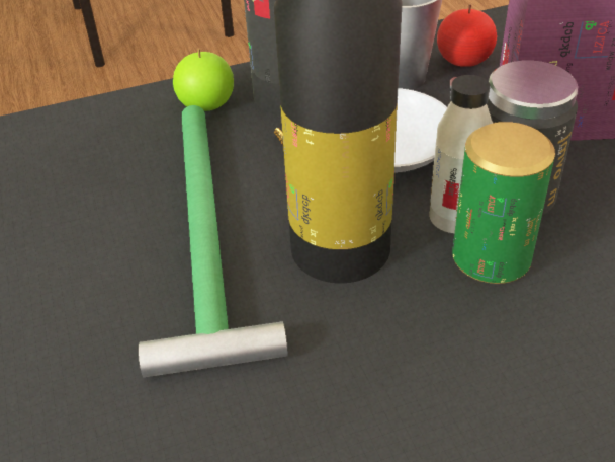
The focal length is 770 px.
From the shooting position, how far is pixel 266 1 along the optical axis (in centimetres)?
74.9

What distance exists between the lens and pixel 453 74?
0.885 meters

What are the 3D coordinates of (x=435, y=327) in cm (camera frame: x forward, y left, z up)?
(61.6, -10.1, -7.6)

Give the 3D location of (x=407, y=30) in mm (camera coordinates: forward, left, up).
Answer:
(801, -104, 208)

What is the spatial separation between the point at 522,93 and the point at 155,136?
1.270 ft

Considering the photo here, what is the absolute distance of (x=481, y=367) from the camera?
58.7cm

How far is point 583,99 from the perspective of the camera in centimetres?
75.2

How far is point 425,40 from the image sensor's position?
2.686 feet

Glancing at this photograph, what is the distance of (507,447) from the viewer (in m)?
0.538

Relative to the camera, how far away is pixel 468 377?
0.581m

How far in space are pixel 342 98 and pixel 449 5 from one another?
1.916 meters

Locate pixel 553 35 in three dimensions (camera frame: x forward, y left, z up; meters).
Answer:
(0.704, -0.224, 0.177)

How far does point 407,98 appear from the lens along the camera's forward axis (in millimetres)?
811

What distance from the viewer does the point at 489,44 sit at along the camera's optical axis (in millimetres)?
861

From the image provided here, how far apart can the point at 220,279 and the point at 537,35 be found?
1.185 ft
